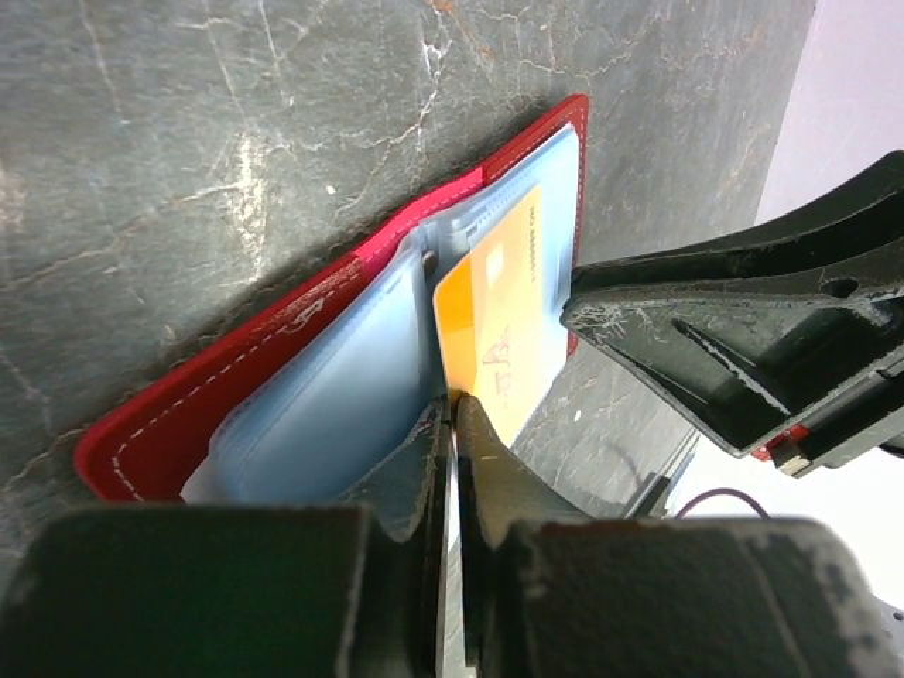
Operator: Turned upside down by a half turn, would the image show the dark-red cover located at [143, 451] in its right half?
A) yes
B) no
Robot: A) yes
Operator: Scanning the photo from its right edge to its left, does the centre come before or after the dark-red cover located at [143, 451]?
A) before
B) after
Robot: A) before
